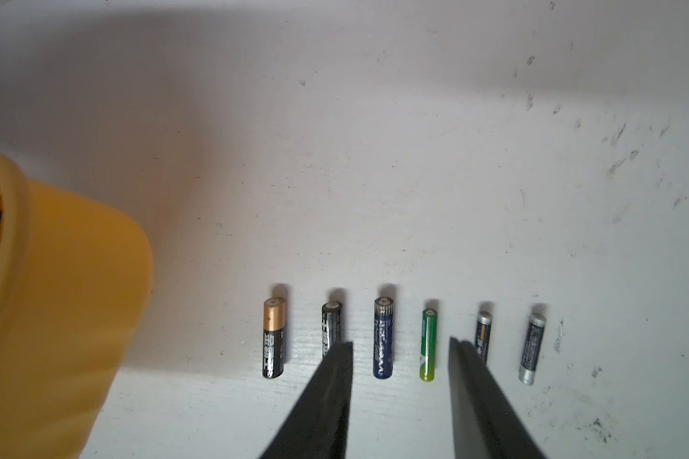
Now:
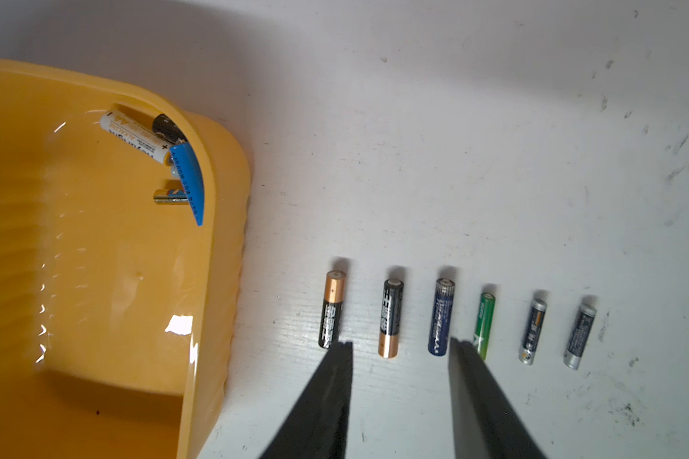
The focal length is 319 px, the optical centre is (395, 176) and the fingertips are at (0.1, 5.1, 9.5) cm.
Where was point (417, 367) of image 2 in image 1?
[367, 392]
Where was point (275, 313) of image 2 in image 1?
[222, 345]
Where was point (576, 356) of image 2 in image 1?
[529, 370]
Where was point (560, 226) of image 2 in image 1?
[499, 233]
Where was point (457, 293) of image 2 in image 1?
[399, 311]
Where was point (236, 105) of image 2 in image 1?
[169, 143]
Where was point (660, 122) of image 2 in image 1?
[592, 114]
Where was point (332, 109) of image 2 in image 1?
[257, 137]
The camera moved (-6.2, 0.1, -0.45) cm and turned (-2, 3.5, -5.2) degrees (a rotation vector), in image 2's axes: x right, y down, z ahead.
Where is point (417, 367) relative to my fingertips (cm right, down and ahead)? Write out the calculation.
Same point in image 1: (367, 392)
Lens distortion: small
With the camera's turn undone = (367, 392) rotated by (2, -3.5, 5.2) degrees = (329, 374)
Disparity in x = 329 − 417 = -88 px
Pixels from centre = 329 − 395 = -66 px
Depth = (focal length × move right − pixels from centre × move ahead) ÷ disparity = (319 × (-6.2) − (-66) × (-0.45)) ÷ (-88) = (-1977.8 − 29.7) ÷ (-88) = -2007.5 ÷ (-88) = 22.8 cm
Right of the camera ≈ 1.6 cm
Down from the camera ≈ 12.7 cm
Offset = (right, down, depth) − fingertips = (1.6, 12.7, 22.8) − (0.1, 5.1, 9.5) = (1.5, 7.6, 13.3) cm
Between the fingers? no
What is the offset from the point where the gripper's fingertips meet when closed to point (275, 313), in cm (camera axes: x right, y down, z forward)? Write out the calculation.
Same point in image 1: (222, 345)
Lens distortion: small
With the camera's turn undone = (222, 345) rotated by (2, -3.5, 5.2) degrees = (185, 320)
Disparity in x = 185 − 275 = -90 px
Pixels from centre = 185 − 395 = -210 px
Depth = (focal length × move right − pixels from centre × move ahead) ÷ disparity = (319 × (-6.2) − (-210) × (-0.45)) ÷ (-90) = (-1977.8 − 94.5) ÷ (-90) = -2072.3 ÷ (-90) = 23.0 cm
Right of the camera ≈ -8.7 cm
Down from the camera ≈ 9.2 cm
Offset = (right, down, depth) − fingertips = (-8.7, 9.2, 23.0) − (0.1, 5.1, 9.5) = (-8.8, 4.1, 13.5) cm
Between the fingers? no
